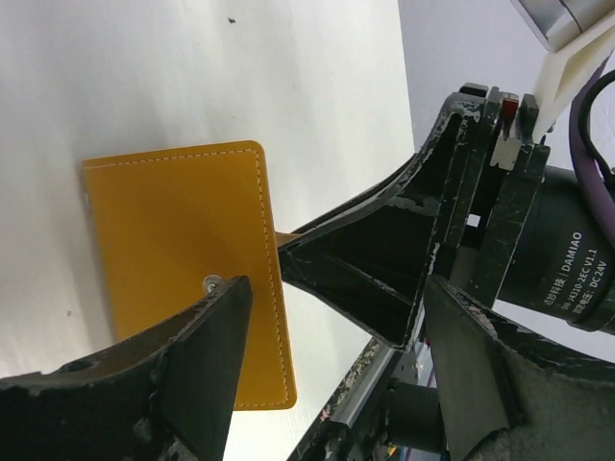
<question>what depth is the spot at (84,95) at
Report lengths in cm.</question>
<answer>approximately 17.7 centimeters</answer>
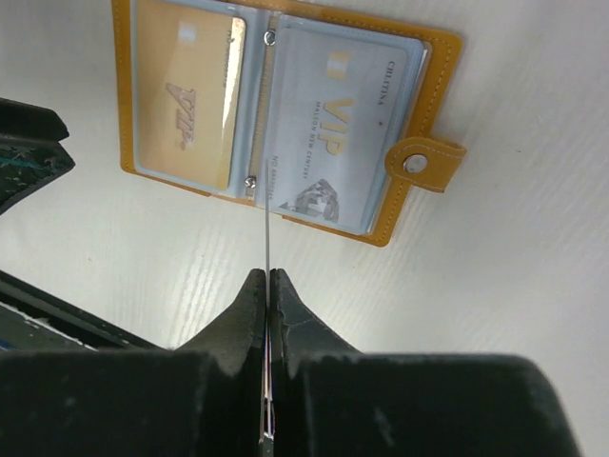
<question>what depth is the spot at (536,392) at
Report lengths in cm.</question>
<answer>approximately 3.3 centimeters</answer>
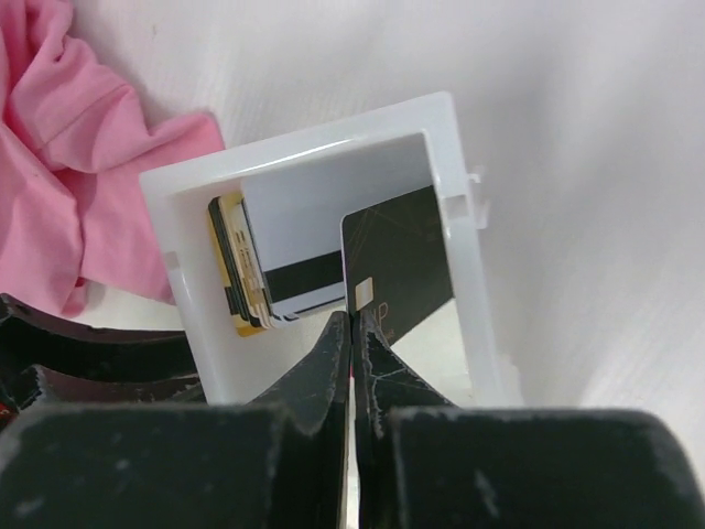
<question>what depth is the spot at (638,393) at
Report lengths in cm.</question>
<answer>approximately 22.3 centimeters</answer>
